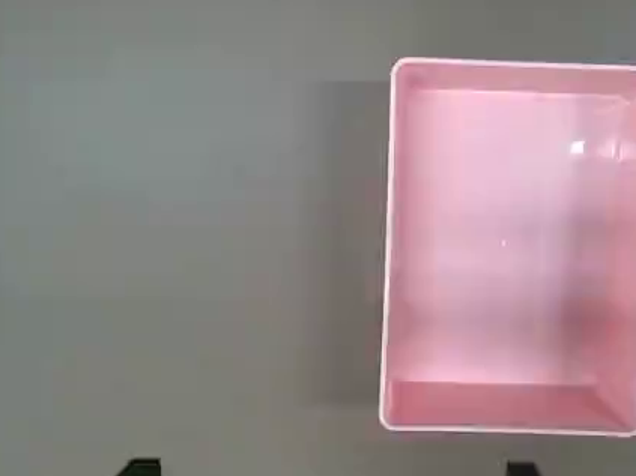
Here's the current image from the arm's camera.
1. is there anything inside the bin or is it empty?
it's empty
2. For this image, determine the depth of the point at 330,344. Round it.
about 24 in
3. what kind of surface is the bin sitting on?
It's on a plain, smooth grey surface.
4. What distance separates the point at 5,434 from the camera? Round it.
about 26 in
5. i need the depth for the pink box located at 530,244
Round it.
about 23 in
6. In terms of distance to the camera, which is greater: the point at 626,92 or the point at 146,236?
the point at 146,236
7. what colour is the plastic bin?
light pink
